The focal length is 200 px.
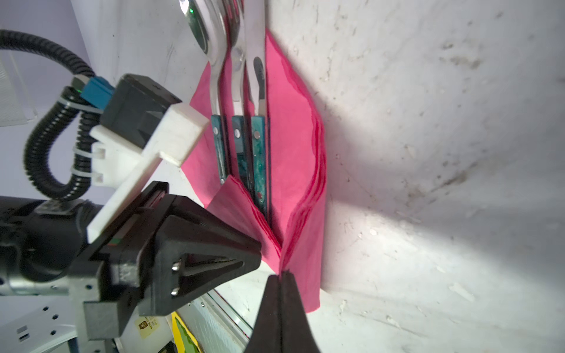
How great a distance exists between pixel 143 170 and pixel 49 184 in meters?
0.07

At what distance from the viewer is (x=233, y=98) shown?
0.15 metres

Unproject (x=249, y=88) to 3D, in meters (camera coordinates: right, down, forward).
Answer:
(-0.021, -0.055, 0.141)

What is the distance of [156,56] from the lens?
0.23m

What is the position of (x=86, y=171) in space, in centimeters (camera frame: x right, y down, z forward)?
(-11.8, 0.1, 12.1)

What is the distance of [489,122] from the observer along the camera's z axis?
0.07 meters

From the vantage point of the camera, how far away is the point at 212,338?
0.41 m

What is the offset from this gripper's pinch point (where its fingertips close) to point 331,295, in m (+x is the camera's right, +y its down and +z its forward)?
(0.041, 0.038, 0.055)

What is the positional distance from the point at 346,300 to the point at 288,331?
0.10m

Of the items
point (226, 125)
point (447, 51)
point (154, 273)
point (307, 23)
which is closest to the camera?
point (447, 51)

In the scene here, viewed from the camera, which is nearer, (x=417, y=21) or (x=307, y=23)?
(x=417, y=21)

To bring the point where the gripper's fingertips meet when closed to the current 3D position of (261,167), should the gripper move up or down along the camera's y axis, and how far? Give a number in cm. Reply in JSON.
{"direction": "up", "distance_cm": 5.2}

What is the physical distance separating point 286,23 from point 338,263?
0.481ft

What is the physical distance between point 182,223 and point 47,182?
0.09 m

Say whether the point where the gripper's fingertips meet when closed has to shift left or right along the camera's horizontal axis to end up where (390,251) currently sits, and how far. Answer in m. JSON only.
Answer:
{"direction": "right", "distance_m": 0.063}

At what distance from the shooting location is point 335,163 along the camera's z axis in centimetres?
11.8

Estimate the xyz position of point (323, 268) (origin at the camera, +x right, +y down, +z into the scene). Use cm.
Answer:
(3.3, 6.8, 14.8)

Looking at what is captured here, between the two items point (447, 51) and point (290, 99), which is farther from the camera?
point (290, 99)

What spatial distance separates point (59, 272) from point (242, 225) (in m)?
0.11

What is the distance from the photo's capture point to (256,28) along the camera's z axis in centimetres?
12.5

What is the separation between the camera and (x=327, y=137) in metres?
0.12

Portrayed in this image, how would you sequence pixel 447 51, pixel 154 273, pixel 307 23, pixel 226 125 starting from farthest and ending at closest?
pixel 226 125 → pixel 154 273 → pixel 307 23 → pixel 447 51

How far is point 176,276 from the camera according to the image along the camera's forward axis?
0.14 meters

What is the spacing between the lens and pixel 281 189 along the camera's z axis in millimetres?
150

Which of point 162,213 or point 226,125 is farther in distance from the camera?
point 226,125

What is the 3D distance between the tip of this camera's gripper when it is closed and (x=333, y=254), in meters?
0.06

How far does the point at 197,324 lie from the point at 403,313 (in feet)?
1.67
